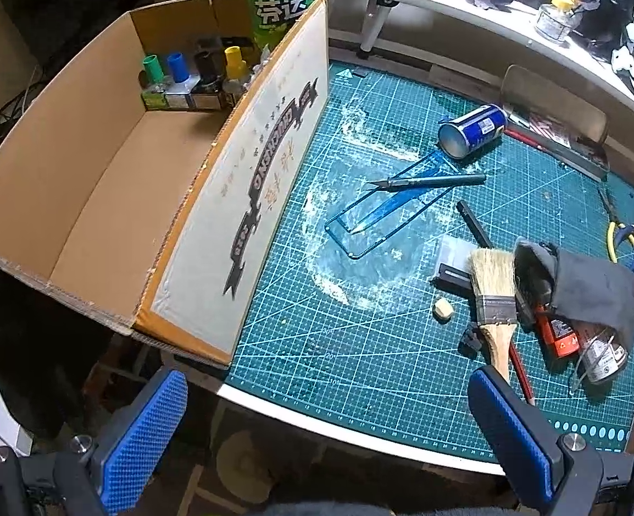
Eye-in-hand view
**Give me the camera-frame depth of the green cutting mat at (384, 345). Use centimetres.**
From the lens, the green cutting mat at (384, 345) is about 29.2 cm away.

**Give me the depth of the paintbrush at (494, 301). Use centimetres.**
From the lens, the paintbrush at (494, 301) is about 27.9 cm away.

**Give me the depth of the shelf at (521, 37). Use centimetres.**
From the lens, the shelf at (521, 37) is about 28.2 cm away.

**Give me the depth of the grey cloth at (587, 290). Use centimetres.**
From the lens, the grey cloth at (587, 290) is about 24.9 cm away.

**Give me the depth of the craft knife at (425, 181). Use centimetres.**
From the lens, the craft knife at (425, 181) is about 34.9 cm away.

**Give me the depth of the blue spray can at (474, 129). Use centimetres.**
From the lens, the blue spray can at (474, 129) is about 33.8 cm away.

